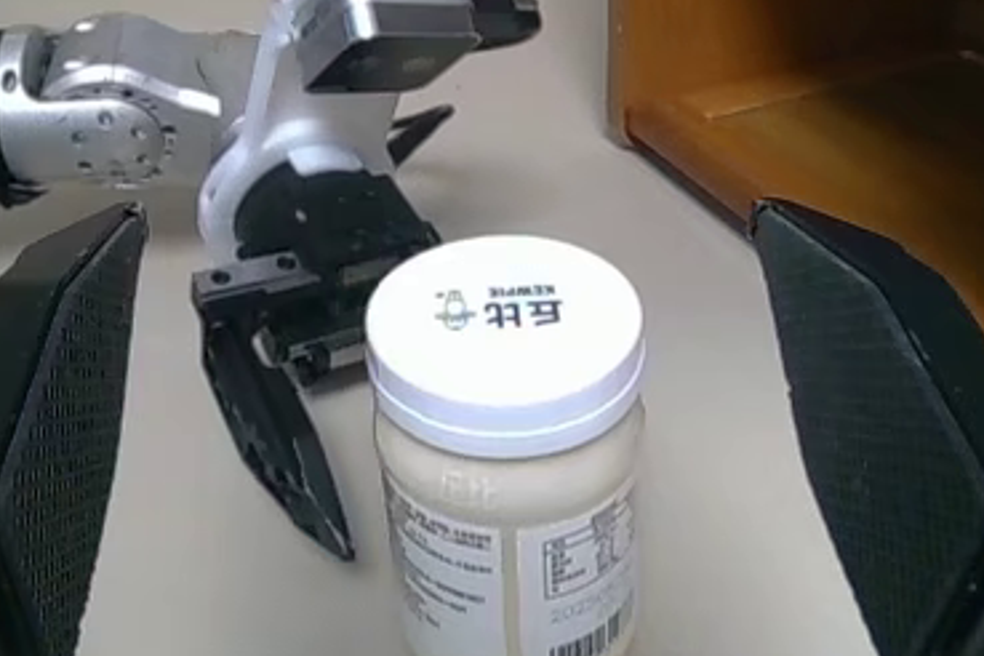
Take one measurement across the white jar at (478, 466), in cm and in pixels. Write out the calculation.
Actual size ≈ 5.4 cm
Opposite edges: (382, 466), (636, 466)
Apparent size = 636 - 382 = 254 px
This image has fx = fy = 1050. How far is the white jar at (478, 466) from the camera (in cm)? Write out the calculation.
Distance from the camera = focal length * actual size / apparent size = 1050 * 5.4 / 254 = 22.3 cm
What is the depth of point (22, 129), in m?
0.356
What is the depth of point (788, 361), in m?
0.103
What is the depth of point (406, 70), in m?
0.274
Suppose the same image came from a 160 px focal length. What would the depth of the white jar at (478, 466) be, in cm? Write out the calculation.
Distance from the camera = focal length * actual size / apparent size = 160 * 5.4 / 254 = 3.4 cm
